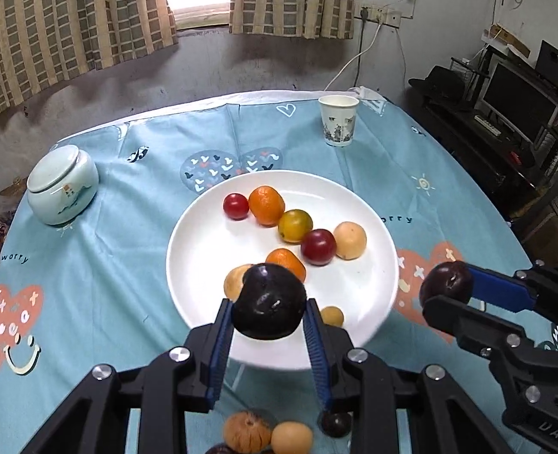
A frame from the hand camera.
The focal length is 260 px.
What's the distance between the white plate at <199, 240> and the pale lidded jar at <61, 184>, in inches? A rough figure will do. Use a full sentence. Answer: The segment joining the white plate at <199, 240> and the pale lidded jar at <61, 184> has a length of 9in.
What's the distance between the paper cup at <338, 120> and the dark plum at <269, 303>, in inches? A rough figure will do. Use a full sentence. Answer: The segment joining the paper cup at <338, 120> and the dark plum at <269, 303> has a length of 16in.
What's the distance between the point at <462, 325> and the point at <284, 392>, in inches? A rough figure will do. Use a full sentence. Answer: The segment joining the point at <462, 325> and the point at <284, 392> has a length of 7in.
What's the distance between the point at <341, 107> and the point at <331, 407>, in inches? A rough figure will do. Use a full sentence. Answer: The segment joining the point at <341, 107> and the point at <331, 407> has a length of 17in.
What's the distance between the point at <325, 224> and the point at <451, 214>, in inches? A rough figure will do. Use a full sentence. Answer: The segment joining the point at <325, 224> and the point at <451, 214> has a length of 9in.
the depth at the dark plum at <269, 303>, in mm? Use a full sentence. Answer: Seen from the camera, the dark plum at <269, 303> lies at a depth of 106mm.
